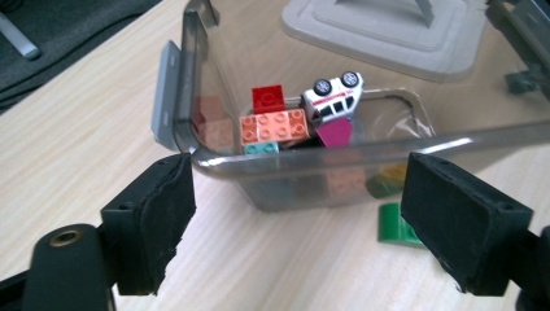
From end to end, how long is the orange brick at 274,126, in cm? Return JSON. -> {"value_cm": 6.5}
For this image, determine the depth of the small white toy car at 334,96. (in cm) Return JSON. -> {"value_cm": 26.4}
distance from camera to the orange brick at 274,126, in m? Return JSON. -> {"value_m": 0.273}
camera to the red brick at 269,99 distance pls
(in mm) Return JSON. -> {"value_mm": 290}
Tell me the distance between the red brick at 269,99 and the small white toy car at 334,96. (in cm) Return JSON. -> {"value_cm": 6.7}
